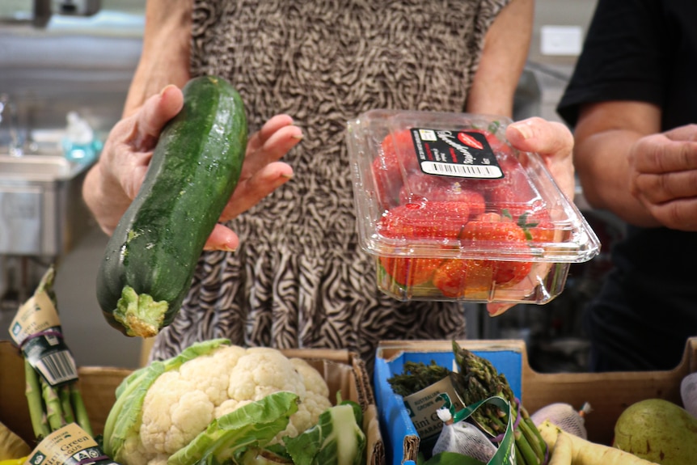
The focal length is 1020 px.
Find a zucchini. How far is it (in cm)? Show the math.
Location: (175, 209)
Edge pixels: (121, 331), (228, 83)
Span in the image = sqrt((228 - 121)**2 + (331 - 83)**2) = 270 px
Actual span ~ 21.5 cm
Depth = focal length * actual span / span in the image = 1020 * 21.5 / 270 = 81.2 cm
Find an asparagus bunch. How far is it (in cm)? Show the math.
Location: (48, 395)
Edge pixels: (48, 268), (55, 429)
Span in the image = sqrt((55 - 48)**2 + (429 - 268)**2) = 161 px
Actual span ~ 14.3 cm
Depth = focal length * actual span / span in the image = 1020 * 14.3 / 161 = 90.6 cm
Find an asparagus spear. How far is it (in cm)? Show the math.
Location: (35, 402)
Edge pixels: (27, 361), (42, 437)
Span in the image = sqrt((42 - 27)**2 + (437 - 361)**2) = 77 px
Actual span ~ 6.9 cm
Depth = focal length * actual span / span in the image = 1020 * 6.9 / 77 = 91.4 cm
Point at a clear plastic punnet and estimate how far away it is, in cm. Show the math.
Location: (460, 209)
Edge pixels: (348, 146), (567, 270)
Span in the image = sqrt((567 - 348)**2 + (270 - 146)**2) = 252 px
Actual span ~ 20.2 cm
Depth = focal length * actual span / span in the image = 1020 * 20.2 / 252 = 81.8 cm
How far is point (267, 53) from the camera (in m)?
1.11
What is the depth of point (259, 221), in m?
1.14
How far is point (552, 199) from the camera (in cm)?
85.2
